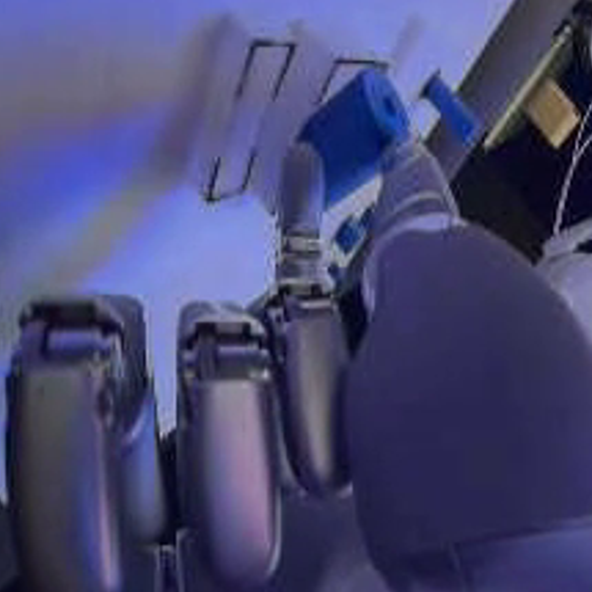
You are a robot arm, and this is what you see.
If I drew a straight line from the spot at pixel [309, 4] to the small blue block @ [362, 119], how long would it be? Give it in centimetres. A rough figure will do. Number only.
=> 4
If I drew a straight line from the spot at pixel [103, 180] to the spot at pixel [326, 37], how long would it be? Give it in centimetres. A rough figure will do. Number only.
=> 9
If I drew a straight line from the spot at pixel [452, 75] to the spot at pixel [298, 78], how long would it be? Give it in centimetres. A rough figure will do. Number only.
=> 20
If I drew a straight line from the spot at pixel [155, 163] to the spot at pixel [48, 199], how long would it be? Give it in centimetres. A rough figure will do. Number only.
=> 4
